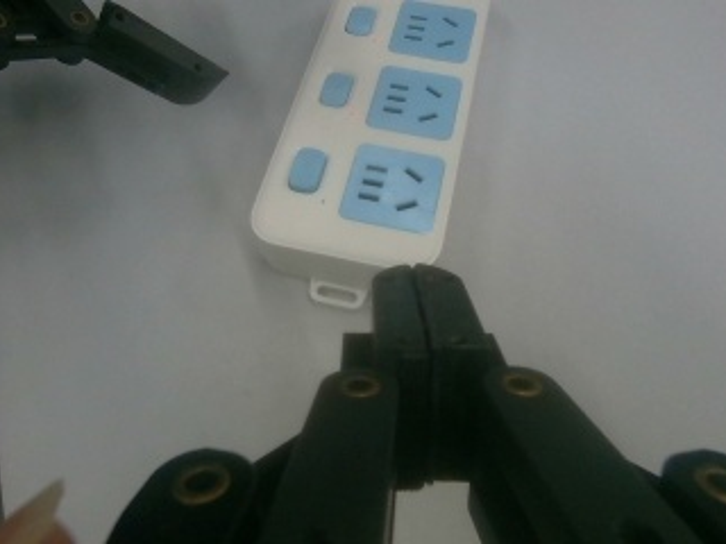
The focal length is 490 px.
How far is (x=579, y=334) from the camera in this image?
7.44 inches

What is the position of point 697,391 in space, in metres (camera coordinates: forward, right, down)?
(0.180, 0.124, 0.044)

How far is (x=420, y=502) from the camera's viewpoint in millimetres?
166

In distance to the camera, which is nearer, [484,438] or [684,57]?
[484,438]

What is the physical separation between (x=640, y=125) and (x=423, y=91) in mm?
110

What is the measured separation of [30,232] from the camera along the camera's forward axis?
21.0 centimetres

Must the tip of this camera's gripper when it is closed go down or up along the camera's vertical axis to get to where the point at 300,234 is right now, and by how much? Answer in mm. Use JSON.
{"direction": "up", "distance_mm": 22}

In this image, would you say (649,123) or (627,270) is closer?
(627,270)

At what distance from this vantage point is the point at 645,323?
0.625 ft

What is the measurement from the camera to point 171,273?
7.94 inches

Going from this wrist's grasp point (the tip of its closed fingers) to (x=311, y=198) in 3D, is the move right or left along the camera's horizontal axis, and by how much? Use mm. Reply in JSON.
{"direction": "left", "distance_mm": 29}

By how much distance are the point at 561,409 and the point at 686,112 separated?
23.0cm

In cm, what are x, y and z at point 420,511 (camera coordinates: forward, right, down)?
(16.5, 2.0, 8.1)

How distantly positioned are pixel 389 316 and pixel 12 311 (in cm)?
17.9

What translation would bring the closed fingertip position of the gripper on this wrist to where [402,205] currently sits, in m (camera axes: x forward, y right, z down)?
(0.067, 0.004, -0.033)

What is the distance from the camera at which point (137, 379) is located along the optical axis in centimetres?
18.4

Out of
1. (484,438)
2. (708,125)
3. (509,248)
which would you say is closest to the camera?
(484,438)

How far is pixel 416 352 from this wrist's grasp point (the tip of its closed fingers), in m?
0.03

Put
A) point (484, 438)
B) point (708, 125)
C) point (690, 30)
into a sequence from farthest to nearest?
point (690, 30) → point (708, 125) → point (484, 438)

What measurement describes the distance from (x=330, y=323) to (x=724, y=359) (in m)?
0.15

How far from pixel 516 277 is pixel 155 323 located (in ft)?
0.47

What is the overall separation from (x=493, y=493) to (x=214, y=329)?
146mm

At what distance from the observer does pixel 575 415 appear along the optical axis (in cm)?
6.5

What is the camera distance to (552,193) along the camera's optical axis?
0.704 feet

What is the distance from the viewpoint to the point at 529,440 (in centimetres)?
6.0

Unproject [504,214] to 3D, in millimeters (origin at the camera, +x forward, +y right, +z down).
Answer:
(211, 61, -25)
